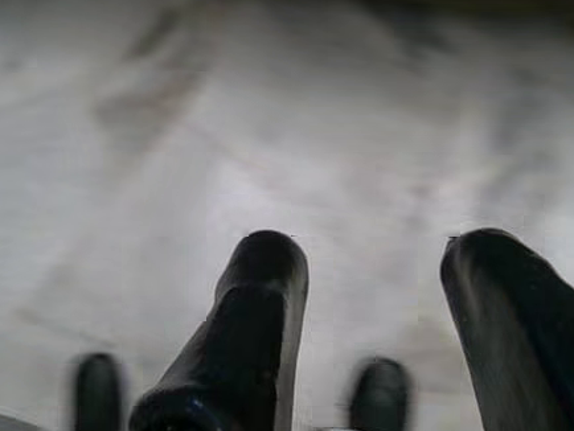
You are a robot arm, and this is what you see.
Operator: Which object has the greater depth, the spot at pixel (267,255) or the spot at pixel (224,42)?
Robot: the spot at pixel (224,42)
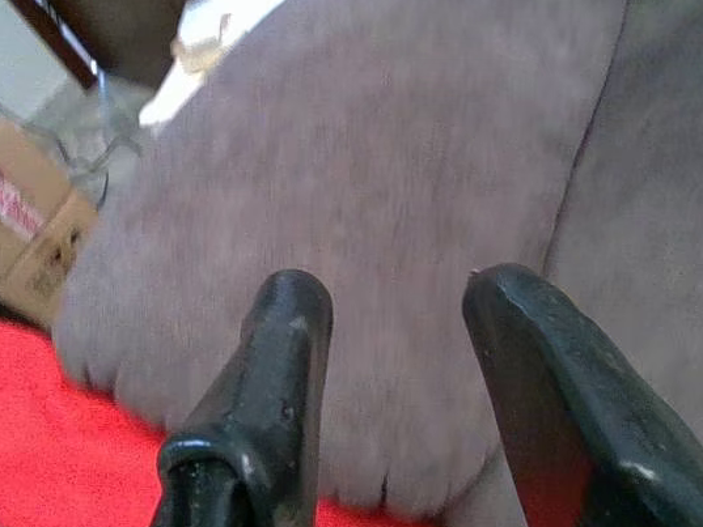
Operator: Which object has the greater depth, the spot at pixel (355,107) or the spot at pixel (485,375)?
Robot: the spot at pixel (355,107)
